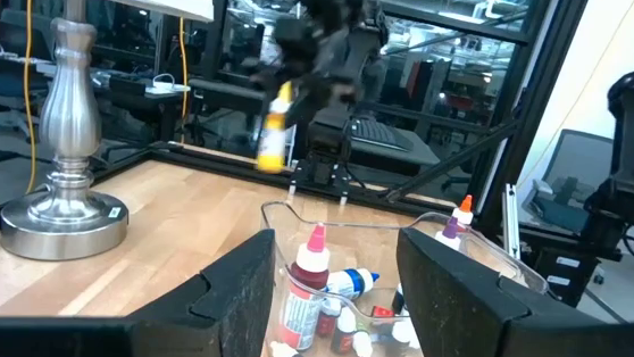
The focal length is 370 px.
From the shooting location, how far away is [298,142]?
0.990 m

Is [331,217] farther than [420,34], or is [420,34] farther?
[420,34]

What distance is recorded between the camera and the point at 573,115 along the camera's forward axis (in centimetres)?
342.4

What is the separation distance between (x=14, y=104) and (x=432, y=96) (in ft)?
11.036

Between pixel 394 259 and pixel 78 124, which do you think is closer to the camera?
pixel 78 124

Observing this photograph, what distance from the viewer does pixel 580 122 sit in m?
3.419

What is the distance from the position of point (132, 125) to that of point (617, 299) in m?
3.696

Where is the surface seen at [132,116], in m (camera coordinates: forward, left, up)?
(2.296, 1.173, 0.393)

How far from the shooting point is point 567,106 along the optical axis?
3426 mm

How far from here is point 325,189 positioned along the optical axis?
757mm

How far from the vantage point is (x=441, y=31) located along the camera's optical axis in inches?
140.34

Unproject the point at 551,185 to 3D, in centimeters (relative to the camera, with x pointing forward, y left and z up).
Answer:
(328.7, -206.9, -6.6)

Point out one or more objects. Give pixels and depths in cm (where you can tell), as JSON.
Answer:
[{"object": "yellow bottle", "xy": [272, 132], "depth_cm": 49.1}, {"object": "tray", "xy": [332, 315]}]

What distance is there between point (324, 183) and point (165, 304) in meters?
0.705

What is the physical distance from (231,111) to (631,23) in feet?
12.521

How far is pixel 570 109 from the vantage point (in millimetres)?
3424

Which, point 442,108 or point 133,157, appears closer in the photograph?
point 133,157

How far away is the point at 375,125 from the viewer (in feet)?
4.690
